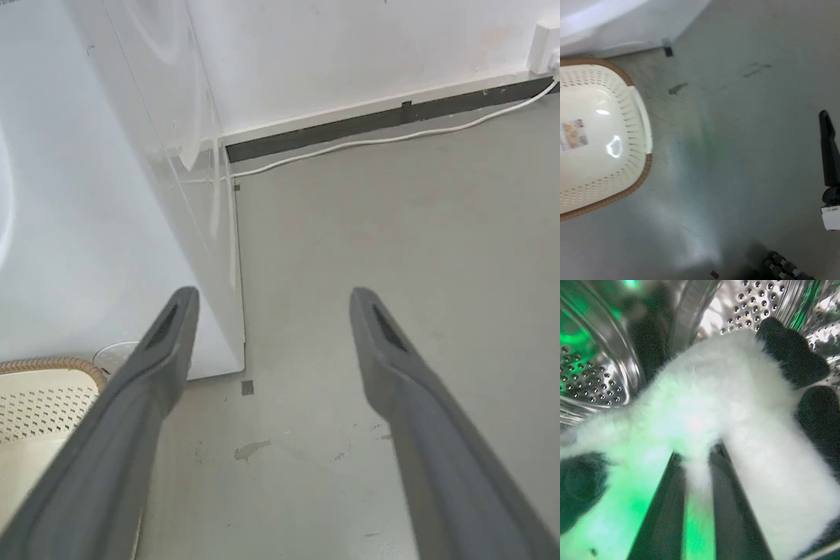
Measured from the camera, the wall socket at (557, 43) is 73.0 cm away.
Measured from the camera, pixel (366, 299) is 10.4 cm away.
Measured from the camera, the washing machine at (78, 193) is 26.1 cm away.
Measured from the camera, pixel (93, 58) is 19.9 cm away.
Measured from the camera, pixel (367, 150) is 81.0 cm away.
Measured from the camera, pixel (190, 237) is 33.3 cm away.
Going straight from pixel (395, 173) to pixel (190, 237) covers 54.1 cm.
Relative to the camera, pixel (537, 60) sits at a depth of 75.9 cm.
